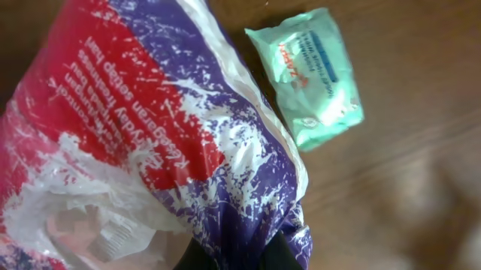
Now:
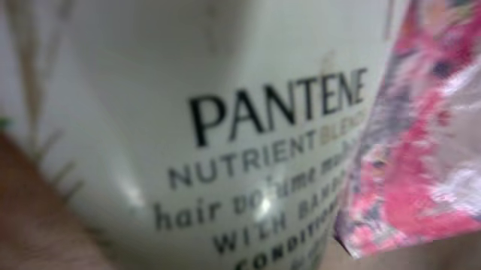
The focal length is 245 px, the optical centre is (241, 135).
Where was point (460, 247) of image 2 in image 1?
[375, 218]
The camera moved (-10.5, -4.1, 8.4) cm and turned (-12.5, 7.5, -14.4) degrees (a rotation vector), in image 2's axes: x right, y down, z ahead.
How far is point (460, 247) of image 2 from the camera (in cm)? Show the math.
Match in image 1: (375, 218)
Lens distortion: small
Corrected for the turn = (375, 218) rotated by (12.5, -7.5, 14.4) degrees = (315, 183)
Parallax in x = 315 - 460 = -145 px
Pixels from centre = 315 - 241 = 74 px
Depth = (focal length * move right - pixels from centre * move ahead) / parallax = (245 * (-10.5) - 74 * 8.4) / (-145) = (-2572.5 - 621.6) / (-145) = -3194.1 / (-145) = 22.0 cm
